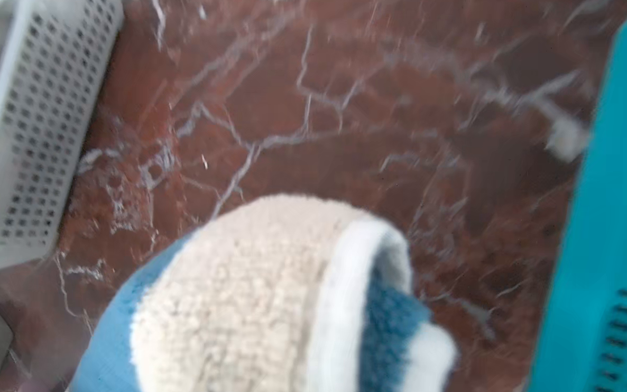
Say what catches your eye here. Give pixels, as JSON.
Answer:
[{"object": "cloth", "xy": [250, 340]}]

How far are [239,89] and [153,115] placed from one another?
0.101 meters

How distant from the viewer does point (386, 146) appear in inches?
10.75

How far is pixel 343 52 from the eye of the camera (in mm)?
299

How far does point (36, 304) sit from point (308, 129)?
1.163 feet

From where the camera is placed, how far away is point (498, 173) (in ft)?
0.795

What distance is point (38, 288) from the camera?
1.268 feet

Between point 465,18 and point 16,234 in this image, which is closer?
point 465,18

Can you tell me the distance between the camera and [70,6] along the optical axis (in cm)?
33.3

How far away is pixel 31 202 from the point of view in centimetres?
34.3

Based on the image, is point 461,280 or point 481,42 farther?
point 481,42

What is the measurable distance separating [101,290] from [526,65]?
0.409 meters

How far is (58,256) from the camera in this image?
0.383 meters

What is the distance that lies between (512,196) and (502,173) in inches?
0.61

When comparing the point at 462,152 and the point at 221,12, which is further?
the point at 221,12

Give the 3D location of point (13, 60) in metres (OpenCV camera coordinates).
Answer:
(-0.238, -0.100, 0.285)

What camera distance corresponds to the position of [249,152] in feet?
1.035

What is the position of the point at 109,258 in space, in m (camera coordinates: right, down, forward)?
(-0.208, 0.060, 0.356)
